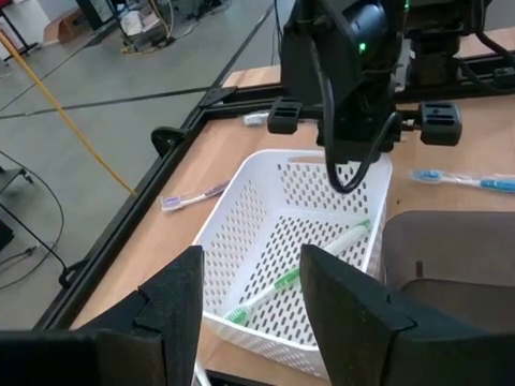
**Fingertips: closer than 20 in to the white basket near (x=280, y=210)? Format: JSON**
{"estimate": true}

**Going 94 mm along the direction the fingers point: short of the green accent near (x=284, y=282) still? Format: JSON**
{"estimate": true}

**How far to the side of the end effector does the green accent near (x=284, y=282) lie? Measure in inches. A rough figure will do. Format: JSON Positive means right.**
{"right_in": 2}

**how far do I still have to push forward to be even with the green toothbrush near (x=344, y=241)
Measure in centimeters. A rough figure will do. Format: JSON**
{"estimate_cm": 22}

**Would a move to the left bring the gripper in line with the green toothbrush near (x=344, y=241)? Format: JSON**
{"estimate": false}

